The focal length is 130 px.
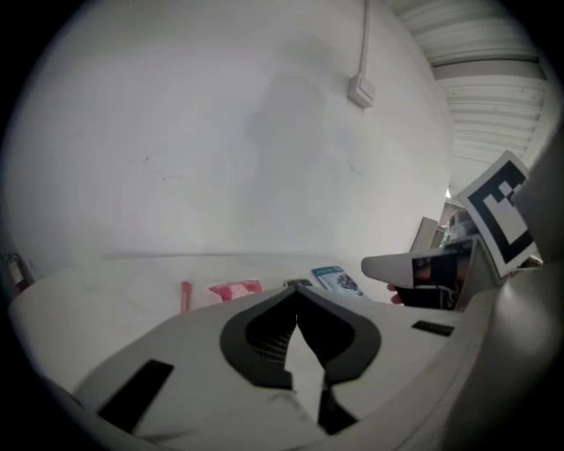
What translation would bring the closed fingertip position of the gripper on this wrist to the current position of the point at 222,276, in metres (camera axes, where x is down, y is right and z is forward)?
(0.064, -0.152, 0.148)

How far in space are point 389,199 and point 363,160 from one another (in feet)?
0.869

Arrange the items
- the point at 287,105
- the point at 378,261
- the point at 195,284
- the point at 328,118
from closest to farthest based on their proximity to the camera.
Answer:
the point at 378,261, the point at 195,284, the point at 287,105, the point at 328,118

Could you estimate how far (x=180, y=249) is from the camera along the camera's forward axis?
0.281 metres

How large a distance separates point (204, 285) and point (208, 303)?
0.044 m

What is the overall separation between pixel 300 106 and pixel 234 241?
0.395m

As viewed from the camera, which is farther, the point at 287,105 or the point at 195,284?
the point at 287,105

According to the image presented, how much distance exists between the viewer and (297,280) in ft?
0.931

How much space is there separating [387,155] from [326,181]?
33.8cm

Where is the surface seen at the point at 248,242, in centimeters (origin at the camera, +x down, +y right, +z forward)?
(5.6, -10.9, 34.9)

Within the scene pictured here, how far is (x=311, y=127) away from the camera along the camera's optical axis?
1.011 feet

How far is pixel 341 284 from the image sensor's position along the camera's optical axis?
0.325m

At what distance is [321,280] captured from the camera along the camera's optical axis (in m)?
0.327

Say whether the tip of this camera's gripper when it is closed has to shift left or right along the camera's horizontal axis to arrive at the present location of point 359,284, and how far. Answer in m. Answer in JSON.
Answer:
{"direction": "right", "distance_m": 0.197}

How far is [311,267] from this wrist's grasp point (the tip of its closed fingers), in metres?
0.288

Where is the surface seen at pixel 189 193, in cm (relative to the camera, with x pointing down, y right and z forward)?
(-6.6, -22.7, 25.9)

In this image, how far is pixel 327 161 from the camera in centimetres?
35.8

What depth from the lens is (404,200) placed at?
58.3cm

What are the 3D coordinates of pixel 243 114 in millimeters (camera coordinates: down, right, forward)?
(-244, -103, 245)

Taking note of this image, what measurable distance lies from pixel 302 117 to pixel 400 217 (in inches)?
27.98

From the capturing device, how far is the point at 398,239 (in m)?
0.676

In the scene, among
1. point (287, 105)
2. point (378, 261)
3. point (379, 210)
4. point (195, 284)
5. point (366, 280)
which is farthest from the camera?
point (379, 210)

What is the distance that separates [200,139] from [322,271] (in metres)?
0.461

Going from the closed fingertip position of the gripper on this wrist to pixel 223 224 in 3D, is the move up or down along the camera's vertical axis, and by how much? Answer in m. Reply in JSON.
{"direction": "up", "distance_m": 0.048}

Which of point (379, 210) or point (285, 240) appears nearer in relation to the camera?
point (285, 240)

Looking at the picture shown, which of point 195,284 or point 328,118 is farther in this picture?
point 328,118

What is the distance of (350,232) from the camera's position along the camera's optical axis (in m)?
0.480
